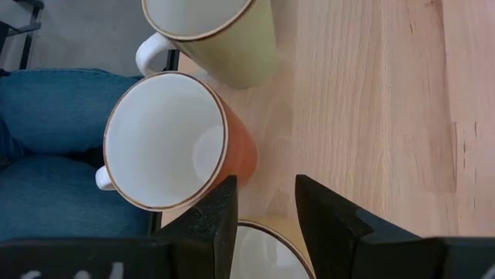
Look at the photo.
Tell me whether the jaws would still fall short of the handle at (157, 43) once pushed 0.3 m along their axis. no
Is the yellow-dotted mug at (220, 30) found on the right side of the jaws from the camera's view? no
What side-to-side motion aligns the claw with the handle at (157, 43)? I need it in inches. 3.1 in left
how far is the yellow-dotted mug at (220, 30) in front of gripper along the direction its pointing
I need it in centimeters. about 8.5 cm
